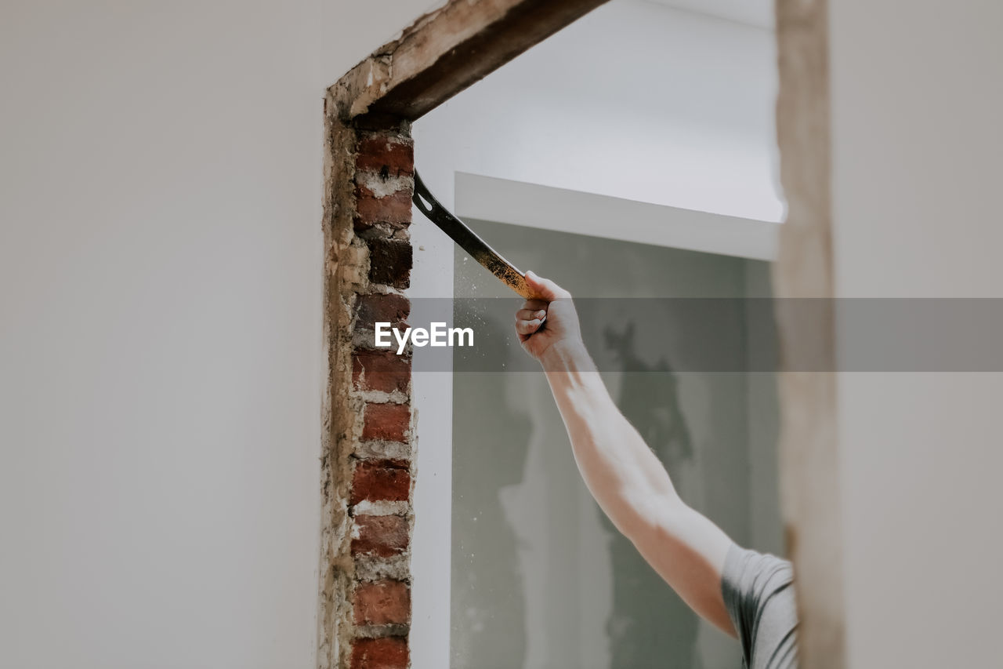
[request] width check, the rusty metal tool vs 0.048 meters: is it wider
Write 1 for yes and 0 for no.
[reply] 0
